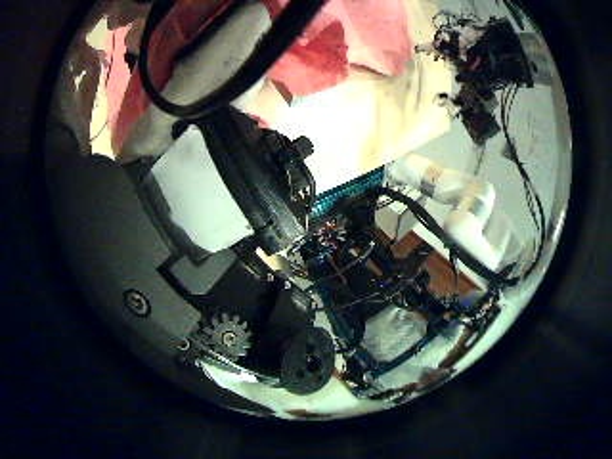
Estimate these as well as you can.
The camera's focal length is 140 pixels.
Prompt: How far away from the viewer does the spot at (423, 67) sit?
Response: 11.7 inches

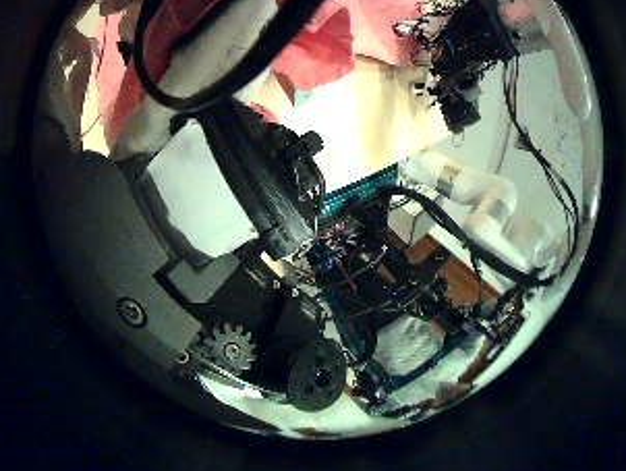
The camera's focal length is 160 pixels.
Prompt: How far away from the viewer does the spot at (417, 73) sit?
Response: 6.2 inches

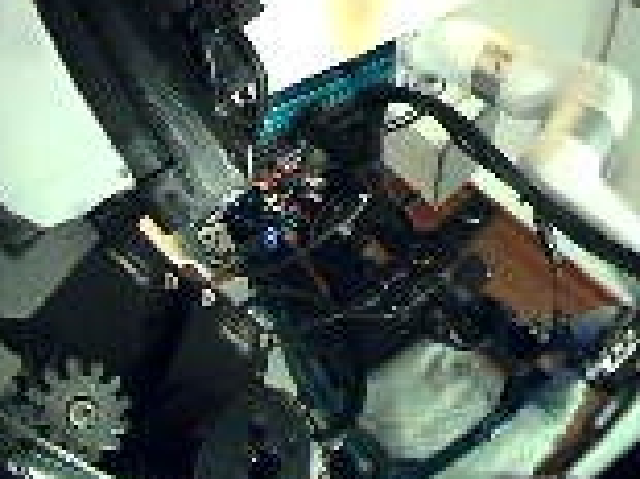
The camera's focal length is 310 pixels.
Prompt: How far away from the viewer does the spot at (373, 101) sit?
Response: 18.3 inches

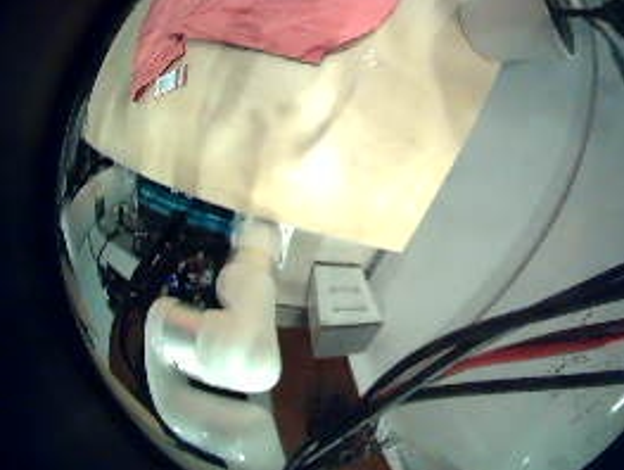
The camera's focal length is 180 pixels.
Prompt: How far away from the viewer does the spot at (470, 98) sit?
Response: 8.0 inches

